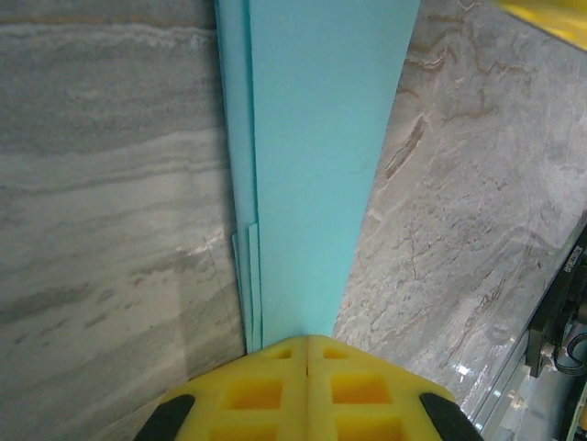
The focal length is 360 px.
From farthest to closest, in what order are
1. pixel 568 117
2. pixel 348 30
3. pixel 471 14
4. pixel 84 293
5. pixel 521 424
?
pixel 521 424, pixel 568 117, pixel 471 14, pixel 348 30, pixel 84 293

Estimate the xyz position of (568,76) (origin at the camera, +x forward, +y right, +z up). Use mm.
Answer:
(208, 158, 84)

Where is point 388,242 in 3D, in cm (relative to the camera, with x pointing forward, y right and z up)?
(11.2, 2.8, -0.7)

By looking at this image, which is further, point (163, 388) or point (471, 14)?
point (471, 14)

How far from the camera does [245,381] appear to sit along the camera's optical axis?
7.0 cm

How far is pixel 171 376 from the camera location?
6.9 centimetres

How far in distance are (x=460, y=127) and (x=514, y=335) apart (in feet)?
0.656

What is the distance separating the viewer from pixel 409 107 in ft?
0.340

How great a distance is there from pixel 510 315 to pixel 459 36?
19.6 cm

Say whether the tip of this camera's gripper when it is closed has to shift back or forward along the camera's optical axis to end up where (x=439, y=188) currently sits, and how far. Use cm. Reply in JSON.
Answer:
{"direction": "forward", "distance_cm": 3.5}

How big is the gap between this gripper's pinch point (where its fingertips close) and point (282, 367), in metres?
0.021

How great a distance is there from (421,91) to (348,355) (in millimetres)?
77

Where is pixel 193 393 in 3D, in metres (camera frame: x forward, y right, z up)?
(0.064, -0.019, -0.031)

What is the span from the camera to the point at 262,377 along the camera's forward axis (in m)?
0.070

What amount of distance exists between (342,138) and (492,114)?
9.4 cm

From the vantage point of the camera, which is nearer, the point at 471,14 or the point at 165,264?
the point at 165,264

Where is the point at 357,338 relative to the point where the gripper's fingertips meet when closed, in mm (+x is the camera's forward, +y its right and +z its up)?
(19, 17, -2)

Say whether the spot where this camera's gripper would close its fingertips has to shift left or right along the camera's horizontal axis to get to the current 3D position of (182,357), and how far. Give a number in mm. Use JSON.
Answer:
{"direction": "left", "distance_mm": 24}

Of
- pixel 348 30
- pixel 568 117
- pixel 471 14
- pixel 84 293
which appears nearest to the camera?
pixel 84 293

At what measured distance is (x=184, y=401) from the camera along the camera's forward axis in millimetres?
61

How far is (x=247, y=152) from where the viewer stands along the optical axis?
0.067 m

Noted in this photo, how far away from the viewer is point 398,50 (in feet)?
0.301

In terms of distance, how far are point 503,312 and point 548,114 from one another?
12.1 cm

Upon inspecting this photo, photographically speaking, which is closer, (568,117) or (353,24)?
(353,24)

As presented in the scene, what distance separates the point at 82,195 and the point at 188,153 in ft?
0.058

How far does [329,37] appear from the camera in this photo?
0.074 metres

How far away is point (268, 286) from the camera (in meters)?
0.079
